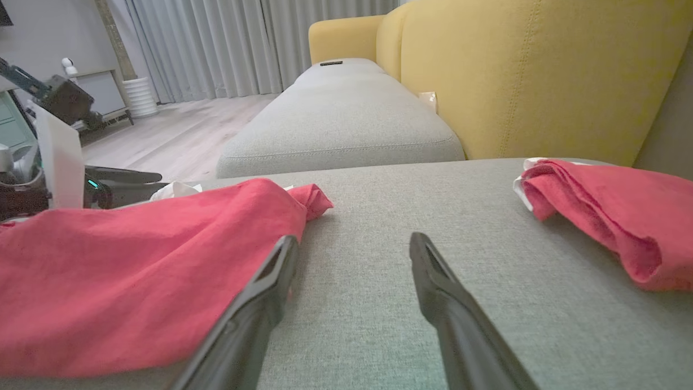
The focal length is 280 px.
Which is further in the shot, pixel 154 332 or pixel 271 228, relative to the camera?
pixel 271 228

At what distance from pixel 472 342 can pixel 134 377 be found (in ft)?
0.574

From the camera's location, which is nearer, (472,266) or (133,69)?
(472,266)

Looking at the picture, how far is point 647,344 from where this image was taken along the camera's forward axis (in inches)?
5.24

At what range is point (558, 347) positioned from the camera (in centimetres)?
13.6

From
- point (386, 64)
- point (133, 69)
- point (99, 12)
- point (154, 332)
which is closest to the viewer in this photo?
point (154, 332)

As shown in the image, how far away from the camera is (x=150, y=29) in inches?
130.40

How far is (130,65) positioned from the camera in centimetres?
294.2

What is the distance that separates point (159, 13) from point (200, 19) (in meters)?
0.460

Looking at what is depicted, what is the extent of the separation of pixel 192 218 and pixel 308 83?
1167mm

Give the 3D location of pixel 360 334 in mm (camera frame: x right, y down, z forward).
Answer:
(8, 79, 150)

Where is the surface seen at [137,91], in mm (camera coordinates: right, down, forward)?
(-2112, -1042, 2862)

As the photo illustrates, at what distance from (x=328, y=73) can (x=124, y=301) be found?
149.0cm

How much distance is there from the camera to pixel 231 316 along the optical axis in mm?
68

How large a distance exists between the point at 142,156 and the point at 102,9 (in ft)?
6.713

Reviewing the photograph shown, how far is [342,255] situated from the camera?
0.676ft

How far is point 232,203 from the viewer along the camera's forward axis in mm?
174

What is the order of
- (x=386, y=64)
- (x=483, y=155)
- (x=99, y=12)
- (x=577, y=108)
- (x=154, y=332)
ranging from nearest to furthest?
(x=154, y=332)
(x=577, y=108)
(x=483, y=155)
(x=386, y=64)
(x=99, y=12)

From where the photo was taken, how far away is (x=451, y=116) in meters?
0.722

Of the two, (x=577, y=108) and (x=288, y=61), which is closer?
(x=577, y=108)

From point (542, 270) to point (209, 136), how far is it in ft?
7.314

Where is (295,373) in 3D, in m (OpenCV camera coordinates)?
(-0.026, 0.092, 0.134)

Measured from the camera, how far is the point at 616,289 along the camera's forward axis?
166mm
